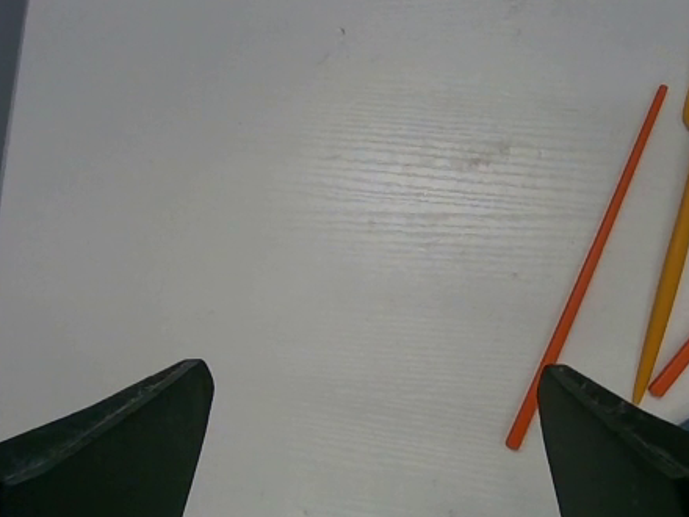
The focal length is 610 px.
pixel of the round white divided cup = Not visible.
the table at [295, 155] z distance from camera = 32.9 cm.
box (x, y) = Not in frame.
